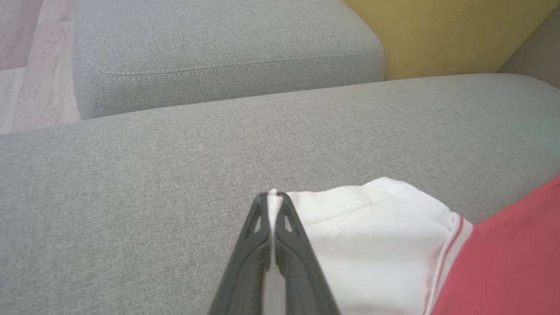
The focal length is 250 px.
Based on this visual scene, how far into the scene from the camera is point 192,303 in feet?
0.443

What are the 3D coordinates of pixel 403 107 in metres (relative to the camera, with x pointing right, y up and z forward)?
(0.151, 0.061, 0.313)

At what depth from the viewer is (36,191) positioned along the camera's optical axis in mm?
168

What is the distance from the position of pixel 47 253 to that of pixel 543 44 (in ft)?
2.996

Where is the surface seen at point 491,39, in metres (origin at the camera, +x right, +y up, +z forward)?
(0.419, 0.234, 0.509)

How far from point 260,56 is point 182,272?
13.52 inches

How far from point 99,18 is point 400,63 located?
571mm

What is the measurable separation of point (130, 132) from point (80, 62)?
0.217 meters

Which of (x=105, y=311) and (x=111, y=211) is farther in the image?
(x=111, y=211)

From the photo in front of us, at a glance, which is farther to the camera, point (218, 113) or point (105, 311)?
point (218, 113)

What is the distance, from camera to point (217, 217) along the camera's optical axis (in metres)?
0.172

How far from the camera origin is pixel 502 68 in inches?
25.31

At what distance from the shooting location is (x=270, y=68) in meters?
0.407

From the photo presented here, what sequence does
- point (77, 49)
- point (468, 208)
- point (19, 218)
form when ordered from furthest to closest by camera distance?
1. point (77, 49)
2. point (468, 208)
3. point (19, 218)

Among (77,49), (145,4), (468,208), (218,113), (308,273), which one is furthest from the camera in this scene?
(145,4)

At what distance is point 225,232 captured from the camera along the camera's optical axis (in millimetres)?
166

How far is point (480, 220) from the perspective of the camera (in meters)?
0.205

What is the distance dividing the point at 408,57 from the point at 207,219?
557 mm

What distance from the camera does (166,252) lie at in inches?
5.97

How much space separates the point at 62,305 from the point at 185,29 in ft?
1.235

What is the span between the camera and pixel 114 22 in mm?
372

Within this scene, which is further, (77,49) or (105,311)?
(77,49)

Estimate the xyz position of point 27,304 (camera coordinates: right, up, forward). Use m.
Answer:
(-0.142, -0.082, 0.121)
